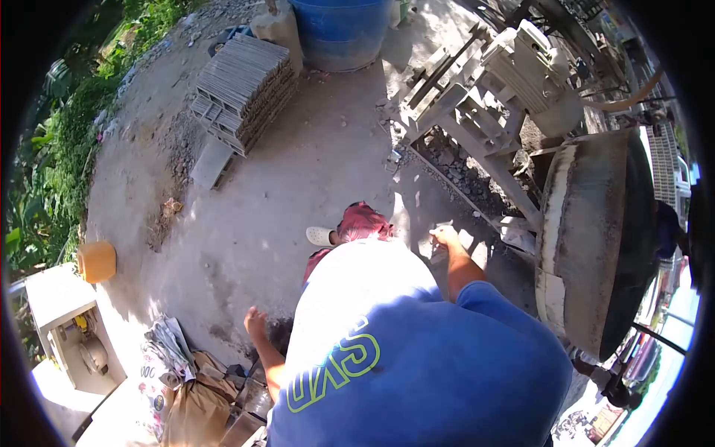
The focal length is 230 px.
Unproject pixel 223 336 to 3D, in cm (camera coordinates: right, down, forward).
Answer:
(-97.4, 73.6, 136.5)

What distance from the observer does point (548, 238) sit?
786 mm

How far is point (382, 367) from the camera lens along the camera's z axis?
6.83 inches

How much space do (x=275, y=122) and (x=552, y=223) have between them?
1600 millimetres

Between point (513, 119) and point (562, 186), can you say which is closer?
point (513, 119)

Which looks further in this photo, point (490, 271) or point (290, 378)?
point (490, 271)

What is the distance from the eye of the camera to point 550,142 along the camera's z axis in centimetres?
103.1

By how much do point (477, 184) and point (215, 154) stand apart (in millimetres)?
1673

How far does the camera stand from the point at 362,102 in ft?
4.134

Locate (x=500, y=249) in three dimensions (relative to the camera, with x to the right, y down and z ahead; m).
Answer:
(1.015, 0.091, 1.385)

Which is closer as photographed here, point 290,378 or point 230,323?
point 290,378

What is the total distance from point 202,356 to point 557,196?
2.334m

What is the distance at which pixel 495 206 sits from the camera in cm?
130.2

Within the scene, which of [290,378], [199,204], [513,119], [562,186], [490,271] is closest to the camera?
[290,378]

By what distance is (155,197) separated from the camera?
49.98 inches

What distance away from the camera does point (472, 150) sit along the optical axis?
0.825m

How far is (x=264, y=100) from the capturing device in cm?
92.4

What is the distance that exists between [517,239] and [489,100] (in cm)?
108.4

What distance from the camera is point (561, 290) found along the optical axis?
70.2cm

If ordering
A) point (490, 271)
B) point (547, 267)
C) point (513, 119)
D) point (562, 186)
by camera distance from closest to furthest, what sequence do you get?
point (513, 119)
point (562, 186)
point (547, 267)
point (490, 271)

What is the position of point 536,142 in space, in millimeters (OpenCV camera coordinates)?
(1301, -679, 1163)

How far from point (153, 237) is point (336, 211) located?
153.7cm

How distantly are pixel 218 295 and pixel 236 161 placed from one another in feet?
2.936
